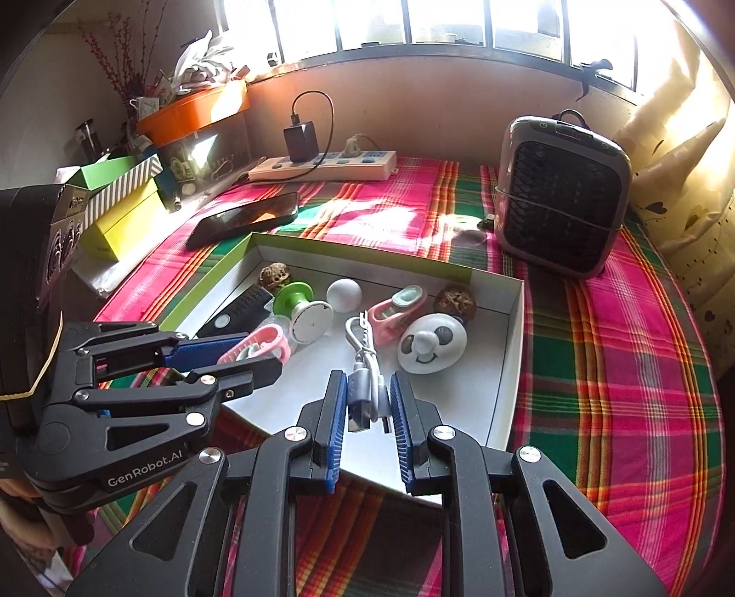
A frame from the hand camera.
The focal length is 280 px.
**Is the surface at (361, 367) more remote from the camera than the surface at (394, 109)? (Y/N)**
N

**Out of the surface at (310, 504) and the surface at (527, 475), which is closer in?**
That would be the surface at (527, 475).

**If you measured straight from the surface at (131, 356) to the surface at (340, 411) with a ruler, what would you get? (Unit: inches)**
It comes to 4.7 in.

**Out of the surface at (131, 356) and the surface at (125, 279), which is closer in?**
Should be the surface at (131, 356).

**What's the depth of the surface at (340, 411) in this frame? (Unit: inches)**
It's 3.7 in away.

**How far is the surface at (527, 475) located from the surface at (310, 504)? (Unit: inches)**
It comes to 4.7 in.

